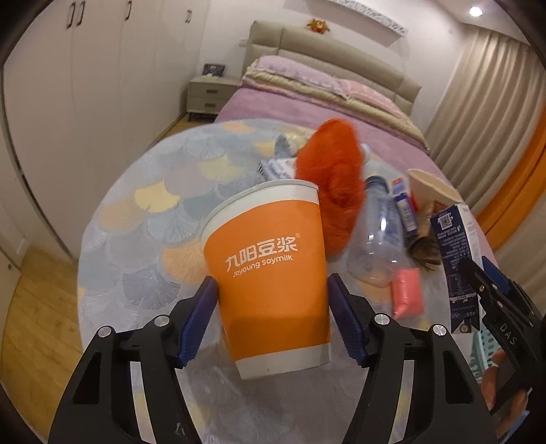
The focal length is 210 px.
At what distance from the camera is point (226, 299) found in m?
0.110

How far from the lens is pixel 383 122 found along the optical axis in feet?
4.617

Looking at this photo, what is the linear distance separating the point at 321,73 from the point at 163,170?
167.4 cm

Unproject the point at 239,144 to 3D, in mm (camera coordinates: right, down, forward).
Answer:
(-56, -131, 316)

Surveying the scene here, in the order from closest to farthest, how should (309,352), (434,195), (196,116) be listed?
(309,352), (434,195), (196,116)

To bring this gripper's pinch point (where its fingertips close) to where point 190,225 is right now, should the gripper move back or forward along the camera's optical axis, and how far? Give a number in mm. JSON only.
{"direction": "forward", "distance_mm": 75}

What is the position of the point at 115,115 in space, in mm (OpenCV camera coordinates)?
(-883, -615, 796)

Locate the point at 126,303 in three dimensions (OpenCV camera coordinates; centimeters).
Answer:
(-12.7, 6.6, 14.0)

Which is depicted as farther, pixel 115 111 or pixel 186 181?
pixel 115 111

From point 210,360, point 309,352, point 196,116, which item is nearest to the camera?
point 309,352

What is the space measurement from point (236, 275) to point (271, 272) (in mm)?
19

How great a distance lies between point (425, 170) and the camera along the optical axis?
45.06 inches

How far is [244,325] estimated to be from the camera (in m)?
0.100

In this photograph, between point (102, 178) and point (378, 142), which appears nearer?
point (102, 178)

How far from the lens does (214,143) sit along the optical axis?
0.305 metres

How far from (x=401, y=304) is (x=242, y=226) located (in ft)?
0.621

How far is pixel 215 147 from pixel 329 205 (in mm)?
213

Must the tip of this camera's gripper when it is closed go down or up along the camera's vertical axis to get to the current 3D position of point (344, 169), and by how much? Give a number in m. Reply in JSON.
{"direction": "up", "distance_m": 0.078}

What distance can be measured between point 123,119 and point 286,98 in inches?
42.12

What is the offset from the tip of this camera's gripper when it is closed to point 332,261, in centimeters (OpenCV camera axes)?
(6.3, 0.4, 9.1)

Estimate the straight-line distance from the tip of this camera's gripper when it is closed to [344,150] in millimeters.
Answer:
105

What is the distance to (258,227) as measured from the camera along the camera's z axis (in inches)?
4.31

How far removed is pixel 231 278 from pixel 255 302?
18 millimetres

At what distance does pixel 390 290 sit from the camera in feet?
0.690

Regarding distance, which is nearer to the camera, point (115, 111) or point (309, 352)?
point (309, 352)

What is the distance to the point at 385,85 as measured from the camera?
161.7 centimetres

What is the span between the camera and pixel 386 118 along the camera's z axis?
1.396 meters
